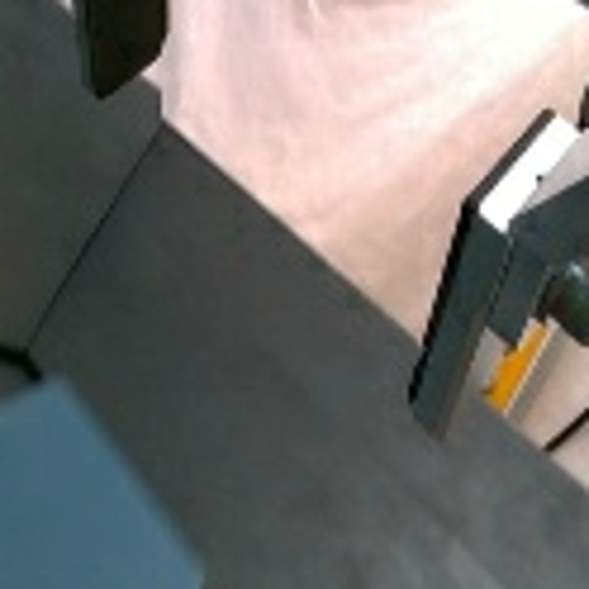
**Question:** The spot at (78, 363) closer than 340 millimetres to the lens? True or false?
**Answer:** false

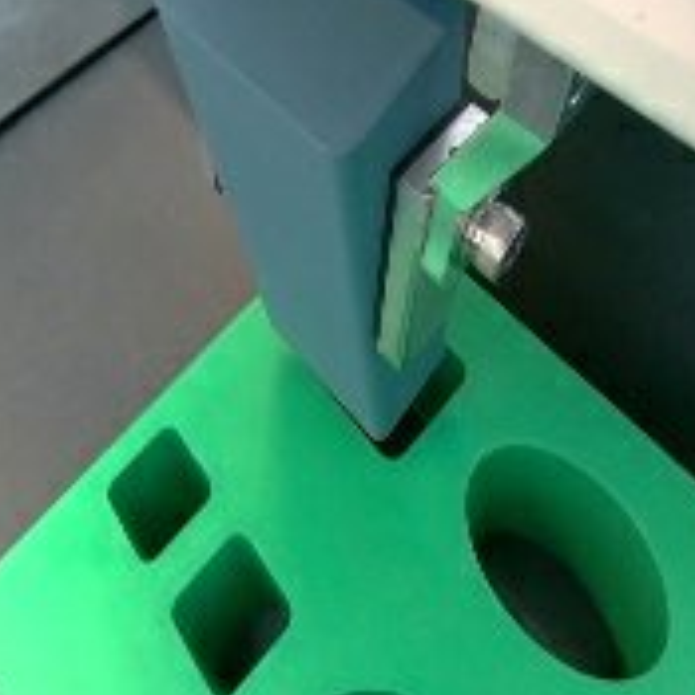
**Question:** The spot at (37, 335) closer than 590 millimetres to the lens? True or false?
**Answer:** true

